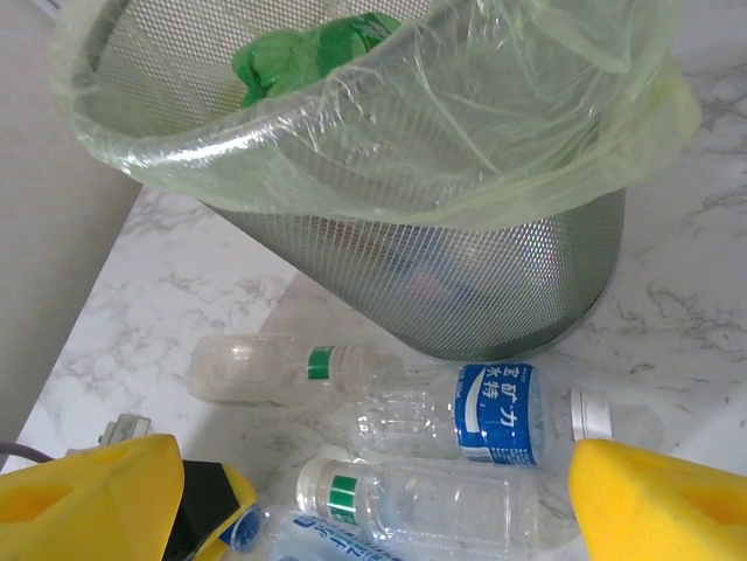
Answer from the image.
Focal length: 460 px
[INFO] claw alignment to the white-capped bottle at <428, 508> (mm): right 33, down 174
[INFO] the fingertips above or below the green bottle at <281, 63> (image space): below
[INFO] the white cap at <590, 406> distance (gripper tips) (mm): 223
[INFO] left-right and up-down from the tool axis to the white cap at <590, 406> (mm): right 127, down 108
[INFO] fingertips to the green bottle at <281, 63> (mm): 247
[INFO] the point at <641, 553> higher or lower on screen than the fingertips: lower
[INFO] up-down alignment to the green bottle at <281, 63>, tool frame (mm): up 78
